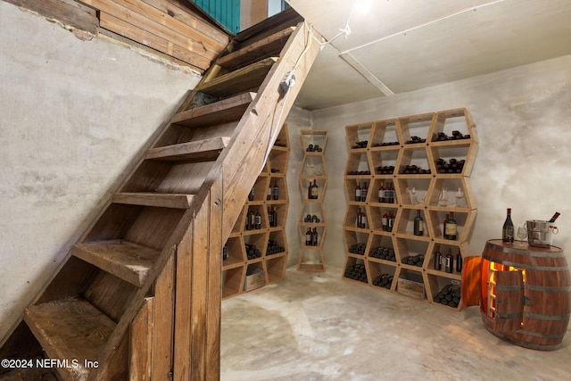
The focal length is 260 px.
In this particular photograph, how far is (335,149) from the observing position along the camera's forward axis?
409cm

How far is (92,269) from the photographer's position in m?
1.39

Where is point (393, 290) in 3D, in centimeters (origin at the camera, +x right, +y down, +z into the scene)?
(127, 117, 309)

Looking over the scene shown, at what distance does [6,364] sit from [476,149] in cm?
390

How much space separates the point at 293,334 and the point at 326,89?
2.77m

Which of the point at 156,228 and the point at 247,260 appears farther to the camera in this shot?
the point at 247,260

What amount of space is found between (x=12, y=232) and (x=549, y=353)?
351 centimetres

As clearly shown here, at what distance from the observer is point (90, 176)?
1.47m

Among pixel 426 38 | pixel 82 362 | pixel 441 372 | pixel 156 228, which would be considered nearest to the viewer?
pixel 82 362

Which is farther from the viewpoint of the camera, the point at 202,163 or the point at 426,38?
the point at 426,38

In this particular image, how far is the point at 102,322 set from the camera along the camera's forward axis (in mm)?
1117

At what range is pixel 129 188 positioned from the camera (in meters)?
1.54

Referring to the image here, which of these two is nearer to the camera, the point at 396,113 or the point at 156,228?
the point at 156,228

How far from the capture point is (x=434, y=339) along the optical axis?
6.96 feet

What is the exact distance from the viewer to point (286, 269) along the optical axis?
3846 mm

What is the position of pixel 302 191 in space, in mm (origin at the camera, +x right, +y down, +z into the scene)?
(241, 13, 3863)

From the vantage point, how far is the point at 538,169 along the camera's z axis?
8.29 ft

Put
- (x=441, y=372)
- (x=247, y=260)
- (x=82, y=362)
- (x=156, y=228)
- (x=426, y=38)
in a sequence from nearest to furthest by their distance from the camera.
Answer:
1. (x=82, y=362)
2. (x=156, y=228)
3. (x=441, y=372)
4. (x=426, y=38)
5. (x=247, y=260)

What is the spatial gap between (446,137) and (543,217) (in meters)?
1.14

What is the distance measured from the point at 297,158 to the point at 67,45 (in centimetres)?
304

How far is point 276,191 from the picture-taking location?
3400 mm

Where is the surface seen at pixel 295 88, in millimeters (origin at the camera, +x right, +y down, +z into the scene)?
(58, -570, 1482)

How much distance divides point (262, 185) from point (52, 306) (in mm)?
2220
